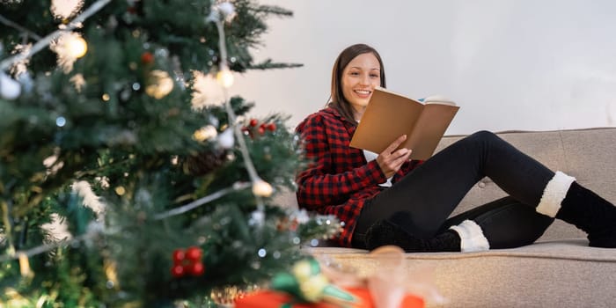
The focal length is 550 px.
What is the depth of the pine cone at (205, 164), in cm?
72.7
